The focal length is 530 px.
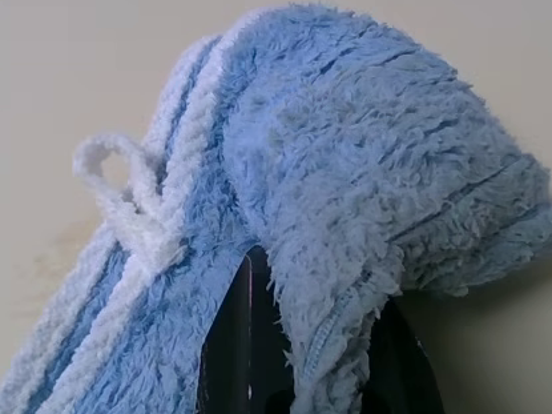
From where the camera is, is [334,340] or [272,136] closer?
[334,340]

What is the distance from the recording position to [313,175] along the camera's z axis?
0.339 feet

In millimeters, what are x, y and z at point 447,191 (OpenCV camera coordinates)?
(32, -3, 100)

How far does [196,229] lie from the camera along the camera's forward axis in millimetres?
120

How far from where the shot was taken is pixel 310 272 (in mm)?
91

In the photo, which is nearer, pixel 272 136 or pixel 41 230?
pixel 272 136

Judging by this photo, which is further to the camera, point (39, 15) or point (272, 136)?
point (39, 15)

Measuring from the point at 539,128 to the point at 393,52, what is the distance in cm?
5.4

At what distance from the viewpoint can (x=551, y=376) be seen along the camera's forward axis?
0.114 meters

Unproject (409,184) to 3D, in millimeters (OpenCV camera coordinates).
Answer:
(25, -4, 99)

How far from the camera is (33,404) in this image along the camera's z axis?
11.7 cm

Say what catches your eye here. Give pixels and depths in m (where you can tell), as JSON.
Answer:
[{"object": "cloth", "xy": [345, 192], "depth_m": 0.099}, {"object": "water", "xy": [60, 249]}]

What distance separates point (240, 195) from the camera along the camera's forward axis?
11.8cm

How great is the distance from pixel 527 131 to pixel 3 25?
10.92 inches

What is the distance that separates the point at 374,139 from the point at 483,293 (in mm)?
53

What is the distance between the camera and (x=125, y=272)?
12.1cm

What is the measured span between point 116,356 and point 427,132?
8.1 centimetres

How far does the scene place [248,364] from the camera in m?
0.082
